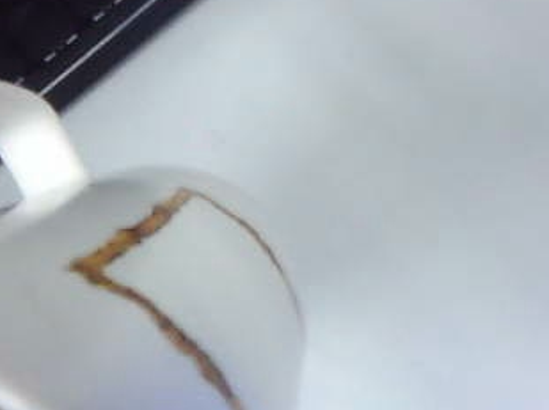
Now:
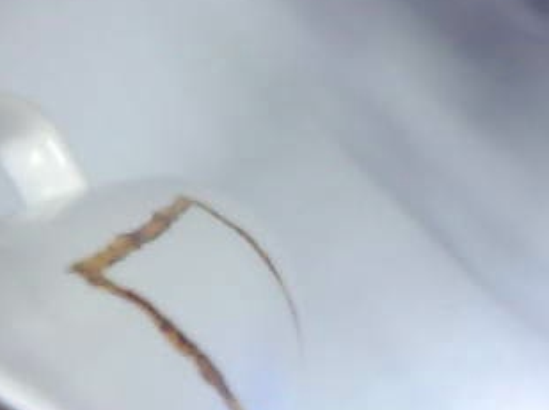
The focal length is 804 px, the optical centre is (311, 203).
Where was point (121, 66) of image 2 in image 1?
[390, 48]
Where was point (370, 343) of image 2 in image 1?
out of view
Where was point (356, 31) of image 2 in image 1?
out of view
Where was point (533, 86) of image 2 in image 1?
out of view
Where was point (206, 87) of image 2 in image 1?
[478, 61]
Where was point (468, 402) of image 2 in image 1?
out of view
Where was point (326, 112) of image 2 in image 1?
out of view
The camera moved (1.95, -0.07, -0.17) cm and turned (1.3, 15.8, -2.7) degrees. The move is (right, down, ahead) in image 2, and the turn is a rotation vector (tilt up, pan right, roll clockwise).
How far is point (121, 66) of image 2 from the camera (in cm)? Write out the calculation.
Match in image 1: (390, 48)
Lens distortion: small
Corrected for the turn = (390, 48) rotated by (-1.3, -15.8, 2.7) degrees = (174, 64)
Shift in x = 174 - 121 = 53 px
Pixels from centre = 174 - 311 = -137 px
Depth = (focal length * move right - pixels from centre * move ahead) / shift = (804 * 1.95 - (-137) * (-0.17)) / 53 = (1567.8 - 23.29) / 53 = 1544.51 / 53 = 29.1 cm
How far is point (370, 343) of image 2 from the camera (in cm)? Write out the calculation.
Match in image 1: out of view, so can't triangulate
Estimated depth ≈ 26.4 cm
